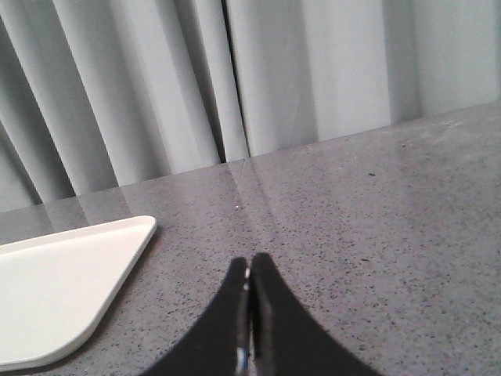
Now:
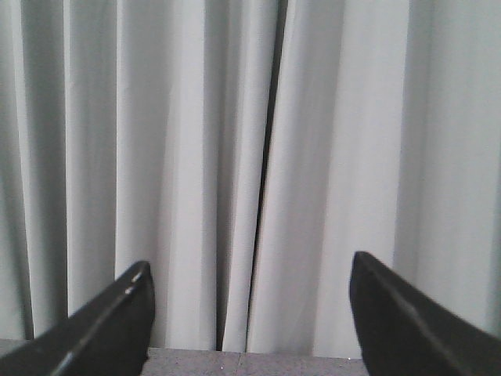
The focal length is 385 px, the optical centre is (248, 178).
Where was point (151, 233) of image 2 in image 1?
[117, 64]
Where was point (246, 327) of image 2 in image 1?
[244, 133]
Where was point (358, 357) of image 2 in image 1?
[365, 129]
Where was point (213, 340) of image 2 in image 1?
[215, 154]
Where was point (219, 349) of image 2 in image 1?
[223, 160]
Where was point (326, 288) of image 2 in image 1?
[319, 72]
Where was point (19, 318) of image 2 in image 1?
[21, 188]
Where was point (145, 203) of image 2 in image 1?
[98, 29]
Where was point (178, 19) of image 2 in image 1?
out of view
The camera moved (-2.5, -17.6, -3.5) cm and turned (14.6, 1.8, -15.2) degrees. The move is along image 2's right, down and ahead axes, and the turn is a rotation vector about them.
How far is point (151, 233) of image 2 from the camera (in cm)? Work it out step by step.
In image 1: (117, 64)
Lens distortion: small
With the camera's turn undone = (117, 64) rotated by (-14.6, -1.8, 15.2) degrees = (131, 133)
Parallax in y = 133 - 233 = -100 px
Pixels from centre = 133 - 178 = -45 px
Depth = (focal length × move down - pixels from centre × move ahead) / parallax = (385 × (-17.6) - (-45) × (-3.5)) / (-100) = (-6776 - 157.5) / (-100) = -6933.5 / (-100) = 69.3 cm
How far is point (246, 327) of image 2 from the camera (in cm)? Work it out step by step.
In image 1: (244, 133)
Lens distortion: small
With the camera's turn undone = (244, 133) rotated by (-14.6, -1.8, 15.2) degrees = (231, 229)
Parallax in y = 229 - 327 = -98 px
Pixels from centre = 229 - 178 = 51 px
Depth = (focal length × move down - pixels from centre × move ahead) / parallax = (385 × (-17.6) - 51 × (-3.5)) / (-98) = (-6776 - (-178.5)) / (-98) = -6597.5 / (-98) = 67.3 cm
